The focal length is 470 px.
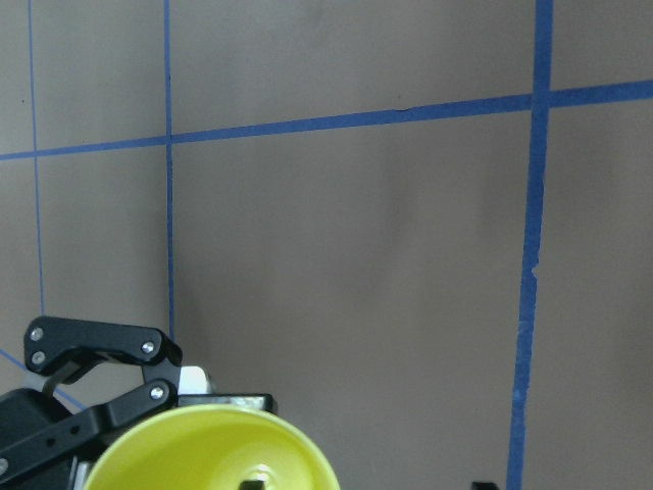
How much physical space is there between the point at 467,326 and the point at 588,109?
15.4 centimetres

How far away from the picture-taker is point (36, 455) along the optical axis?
18.3 cm

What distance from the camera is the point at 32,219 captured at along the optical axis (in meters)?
0.822

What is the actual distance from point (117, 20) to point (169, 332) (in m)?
0.395

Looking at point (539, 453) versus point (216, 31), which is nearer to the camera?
point (539, 453)

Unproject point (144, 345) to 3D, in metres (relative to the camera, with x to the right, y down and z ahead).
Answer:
(-0.082, 0.046, 0.211)

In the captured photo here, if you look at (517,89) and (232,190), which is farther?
(232,190)

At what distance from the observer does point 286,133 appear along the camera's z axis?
1.379ft

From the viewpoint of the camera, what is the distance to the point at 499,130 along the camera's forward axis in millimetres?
302

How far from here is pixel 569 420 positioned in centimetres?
28.7

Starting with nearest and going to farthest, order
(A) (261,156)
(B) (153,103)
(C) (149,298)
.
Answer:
(A) (261,156) → (B) (153,103) → (C) (149,298)

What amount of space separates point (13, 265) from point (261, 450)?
91.7cm

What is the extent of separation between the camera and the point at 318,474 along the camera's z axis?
0.175 metres

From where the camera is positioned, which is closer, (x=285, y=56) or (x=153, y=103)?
(x=285, y=56)

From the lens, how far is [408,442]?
361 millimetres

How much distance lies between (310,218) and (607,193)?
0.225 meters

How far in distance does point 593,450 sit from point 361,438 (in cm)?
17.5

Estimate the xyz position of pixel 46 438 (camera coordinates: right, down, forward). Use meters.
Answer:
(-0.111, 0.078, 0.186)

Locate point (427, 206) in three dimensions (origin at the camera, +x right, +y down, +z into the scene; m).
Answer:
(0.072, -0.026, 0.338)

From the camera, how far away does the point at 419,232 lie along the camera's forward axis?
34.3cm

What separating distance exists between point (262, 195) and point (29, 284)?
0.646m

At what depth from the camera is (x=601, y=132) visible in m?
0.265

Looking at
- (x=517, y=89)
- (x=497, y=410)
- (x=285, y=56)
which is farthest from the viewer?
(x=285, y=56)
